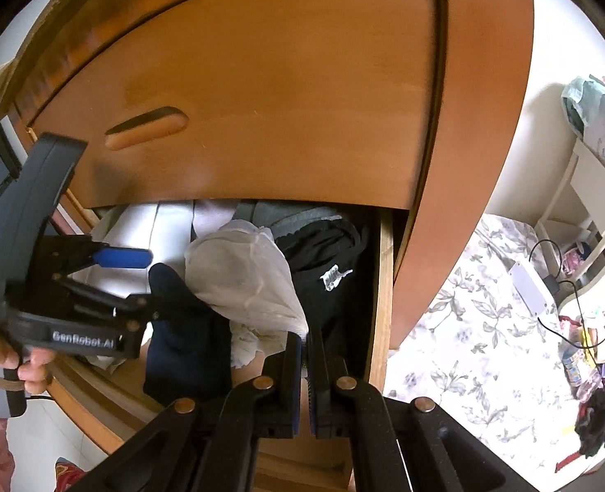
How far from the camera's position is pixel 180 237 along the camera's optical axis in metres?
0.252

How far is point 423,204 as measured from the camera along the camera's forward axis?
0.142 m

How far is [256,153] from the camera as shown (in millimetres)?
149

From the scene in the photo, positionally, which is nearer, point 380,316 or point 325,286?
point 380,316

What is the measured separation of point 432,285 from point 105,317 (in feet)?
0.785

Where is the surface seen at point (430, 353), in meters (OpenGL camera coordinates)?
(0.200, -0.163, -0.330)

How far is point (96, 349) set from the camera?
85 mm

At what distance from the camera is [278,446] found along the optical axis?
0.152 m

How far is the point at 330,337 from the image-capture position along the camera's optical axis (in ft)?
0.616

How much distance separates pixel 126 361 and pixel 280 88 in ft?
0.940

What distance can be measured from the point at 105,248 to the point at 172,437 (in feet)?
0.610

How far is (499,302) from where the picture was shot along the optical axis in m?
0.355

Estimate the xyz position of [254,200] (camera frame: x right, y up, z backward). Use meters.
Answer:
(-0.041, 0.039, -0.211)

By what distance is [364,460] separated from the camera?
0.138ft

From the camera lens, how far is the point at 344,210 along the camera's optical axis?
8.10 inches

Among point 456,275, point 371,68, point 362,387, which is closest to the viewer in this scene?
point 362,387

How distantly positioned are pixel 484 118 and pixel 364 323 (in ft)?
0.530

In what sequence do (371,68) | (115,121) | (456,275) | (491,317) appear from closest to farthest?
(371,68) → (115,121) → (491,317) → (456,275)

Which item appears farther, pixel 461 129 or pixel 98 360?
pixel 98 360

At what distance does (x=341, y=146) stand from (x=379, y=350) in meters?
0.122

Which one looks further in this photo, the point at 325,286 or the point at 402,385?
the point at 402,385

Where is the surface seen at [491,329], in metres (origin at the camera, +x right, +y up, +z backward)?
(0.328, -0.136, -0.328)

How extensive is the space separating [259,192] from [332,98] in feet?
0.285
